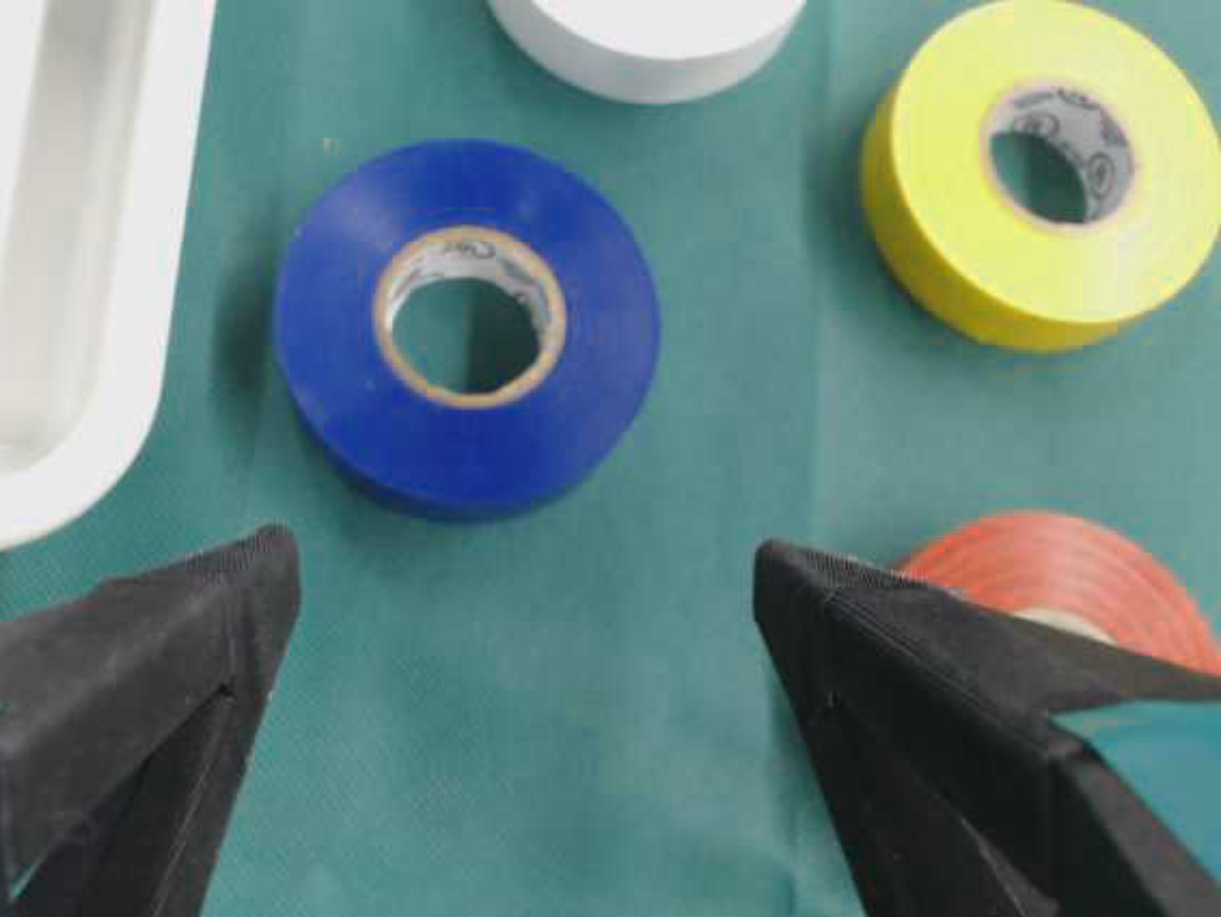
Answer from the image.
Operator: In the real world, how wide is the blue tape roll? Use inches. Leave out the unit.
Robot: 2.9
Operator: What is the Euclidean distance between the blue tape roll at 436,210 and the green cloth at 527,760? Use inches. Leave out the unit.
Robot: 4.3
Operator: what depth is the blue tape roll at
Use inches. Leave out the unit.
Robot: 10.6
